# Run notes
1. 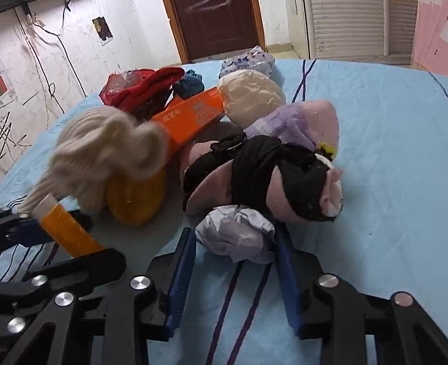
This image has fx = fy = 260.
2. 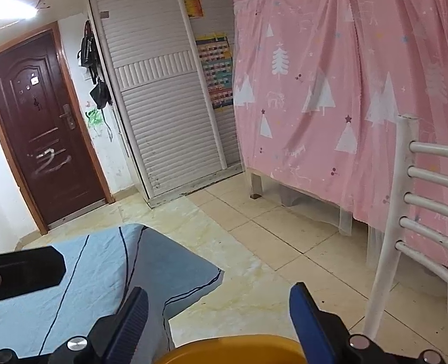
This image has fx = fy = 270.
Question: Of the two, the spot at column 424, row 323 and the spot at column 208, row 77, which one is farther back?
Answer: the spot at column 208, row 77

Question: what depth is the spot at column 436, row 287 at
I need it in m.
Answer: 0.845 m

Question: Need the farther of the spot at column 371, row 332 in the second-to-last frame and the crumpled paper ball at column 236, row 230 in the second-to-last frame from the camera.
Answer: the crumpled paper ball at column 236, row 230 in the second-to-last frame

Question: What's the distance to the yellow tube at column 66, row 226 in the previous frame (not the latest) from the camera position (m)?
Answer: 0.109 m

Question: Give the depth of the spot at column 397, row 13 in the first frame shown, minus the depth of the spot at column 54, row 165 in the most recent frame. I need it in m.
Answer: -0.854 m

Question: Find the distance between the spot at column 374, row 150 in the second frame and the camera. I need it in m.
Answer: 1.028 m

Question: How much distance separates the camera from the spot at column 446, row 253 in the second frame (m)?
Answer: 0.736 m

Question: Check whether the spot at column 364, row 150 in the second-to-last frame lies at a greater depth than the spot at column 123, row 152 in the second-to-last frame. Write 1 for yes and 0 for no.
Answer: 1

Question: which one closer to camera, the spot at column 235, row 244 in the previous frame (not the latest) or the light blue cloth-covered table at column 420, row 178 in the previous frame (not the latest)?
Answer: the spot at column 235, row 244 in the previous frame (not the latest)

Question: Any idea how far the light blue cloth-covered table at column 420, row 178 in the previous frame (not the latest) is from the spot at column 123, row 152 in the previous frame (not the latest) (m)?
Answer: 0.181 m

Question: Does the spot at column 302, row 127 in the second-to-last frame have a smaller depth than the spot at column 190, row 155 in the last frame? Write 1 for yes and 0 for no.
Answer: 1

